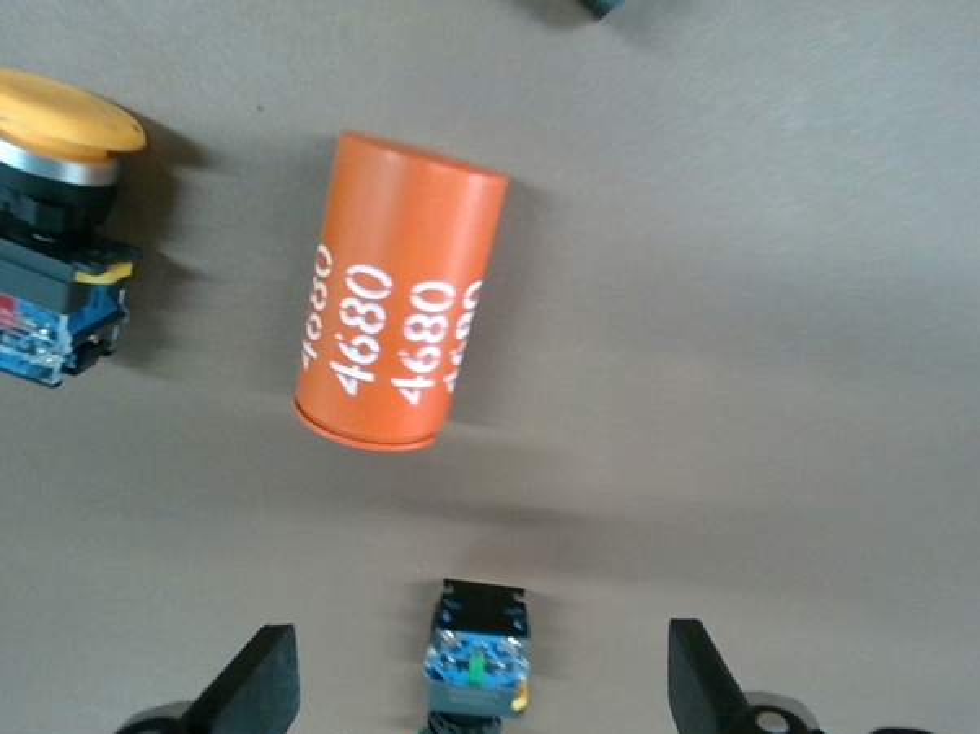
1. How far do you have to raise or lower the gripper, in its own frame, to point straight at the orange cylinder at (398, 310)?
85 mm up
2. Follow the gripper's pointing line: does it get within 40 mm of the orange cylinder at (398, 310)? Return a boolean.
false
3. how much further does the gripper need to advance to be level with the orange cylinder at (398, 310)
7 mm
